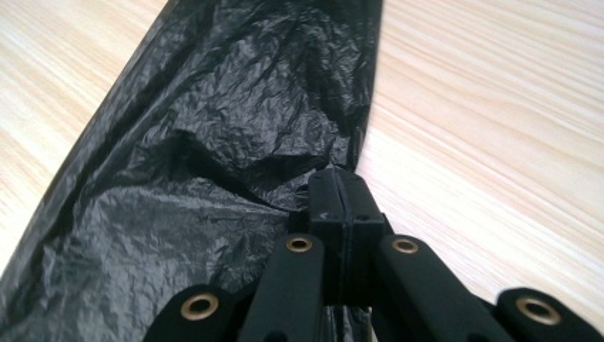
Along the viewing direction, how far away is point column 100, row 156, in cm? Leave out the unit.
11
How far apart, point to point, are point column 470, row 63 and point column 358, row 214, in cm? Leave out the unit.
14
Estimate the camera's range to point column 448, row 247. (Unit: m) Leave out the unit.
0.12
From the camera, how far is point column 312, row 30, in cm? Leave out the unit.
17
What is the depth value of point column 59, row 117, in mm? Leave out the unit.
136
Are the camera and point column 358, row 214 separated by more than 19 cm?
no
